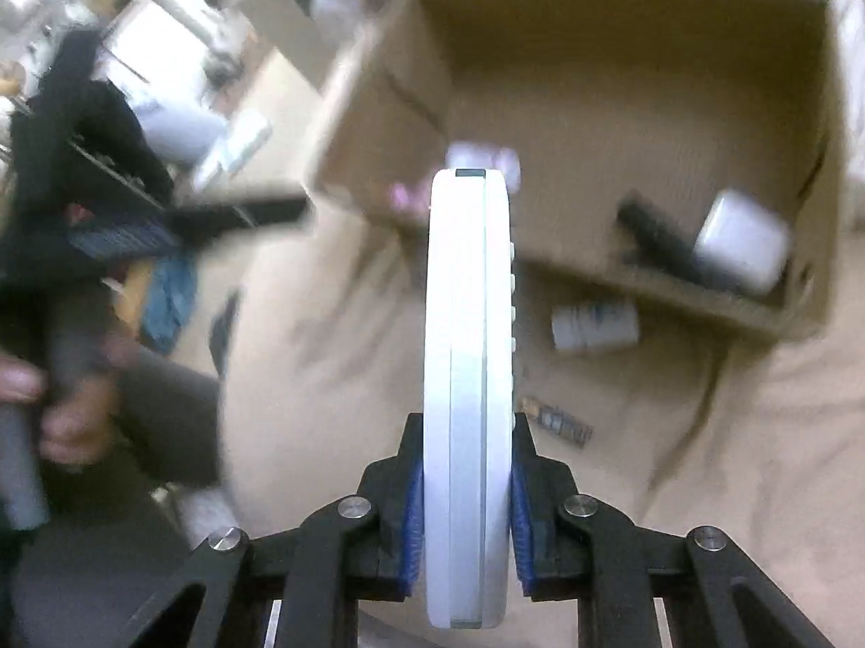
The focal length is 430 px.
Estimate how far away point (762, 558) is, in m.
0.155
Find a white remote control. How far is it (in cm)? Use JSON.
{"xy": [468, 393], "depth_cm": 10.0}
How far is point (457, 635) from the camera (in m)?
0.201
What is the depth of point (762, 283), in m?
0.191
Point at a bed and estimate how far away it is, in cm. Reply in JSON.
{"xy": [818, 428], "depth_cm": 16.6}
